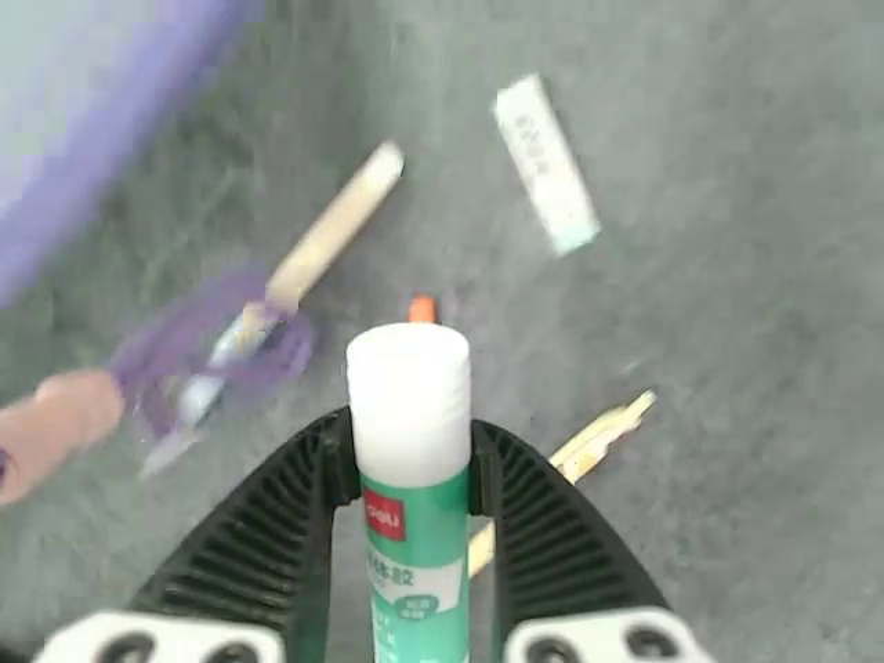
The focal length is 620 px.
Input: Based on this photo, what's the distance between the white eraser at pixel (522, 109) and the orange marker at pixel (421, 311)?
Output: 8.7 cm
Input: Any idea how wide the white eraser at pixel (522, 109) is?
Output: 2.2 cm
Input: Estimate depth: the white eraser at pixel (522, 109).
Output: 24.0 cm
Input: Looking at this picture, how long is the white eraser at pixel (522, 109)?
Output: 6.6 cm
